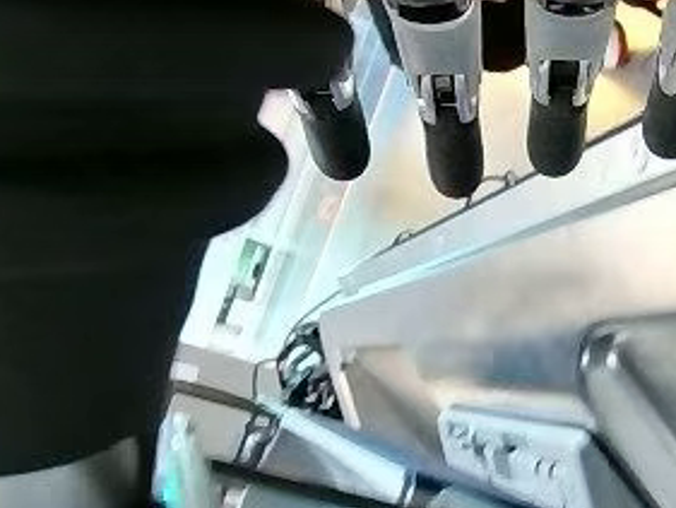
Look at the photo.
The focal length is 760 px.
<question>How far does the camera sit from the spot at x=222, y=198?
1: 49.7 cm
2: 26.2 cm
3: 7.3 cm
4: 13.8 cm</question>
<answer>3: 7.3 cm</answer>
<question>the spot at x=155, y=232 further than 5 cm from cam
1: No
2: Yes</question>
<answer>2: Yes</answer>
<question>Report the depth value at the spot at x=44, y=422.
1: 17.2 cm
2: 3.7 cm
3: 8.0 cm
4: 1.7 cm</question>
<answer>3: 8.0 cm</answer>
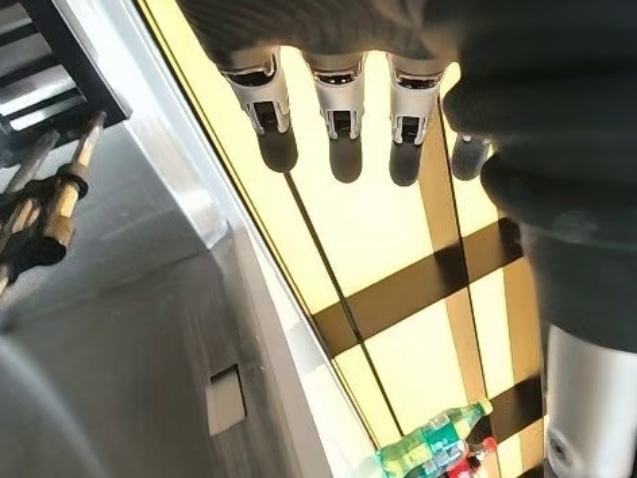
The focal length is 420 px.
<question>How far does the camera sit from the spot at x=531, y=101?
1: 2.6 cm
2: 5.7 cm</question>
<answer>2: 5.7 cm</answer>
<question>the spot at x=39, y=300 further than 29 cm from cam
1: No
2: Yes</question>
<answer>2: Yes</answer>
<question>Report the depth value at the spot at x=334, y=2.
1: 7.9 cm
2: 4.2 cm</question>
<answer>1: 7.9 cm</answer>
